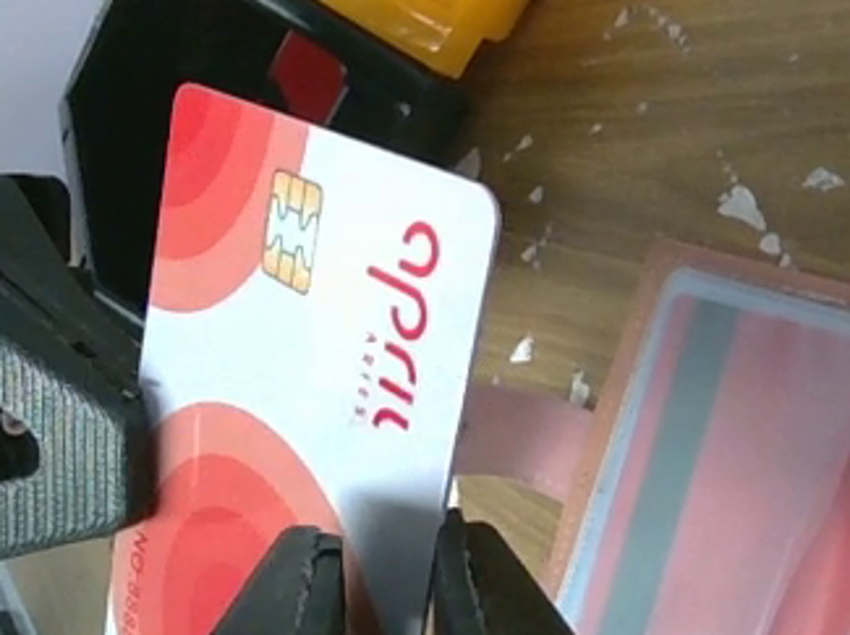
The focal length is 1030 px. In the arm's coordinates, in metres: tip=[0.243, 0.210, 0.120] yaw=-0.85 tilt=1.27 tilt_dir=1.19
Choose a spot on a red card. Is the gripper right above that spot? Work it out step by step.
Red card: pixel (762, 513)
Spot straight below the gripper: (388, 580)
Offset right in the image ≈ -0.029 m (as if seen from straight overhead; perspective puts the point's pixel right of the landing spot)
Offset up in the image ≈ 0.029 m
Image right, in the arm's axes = (cos(yaw), sin(yaw)) = (cos(-0.85), sin(-0.85)) = (0.660, -0.751)
Image up, in the arm's axes = (-sin(yaw), cos(yaw)) = (0.751, 0.660)
Move = offset right × image right + offset up × image up = -0.029 × (0.660, -0.751) + 0.029 × (0.751, 0.660) = (0.003, 0.041) m
Goal = tip + move = (0.243, 0.210) + (0.003, 0.041) = (0.246, 0.251) m
Length of the move = √(0.003² + 0.041²) = 0.041 m
Lined up (within 0.02 m)? 0.041 ≥ 0.02, so no
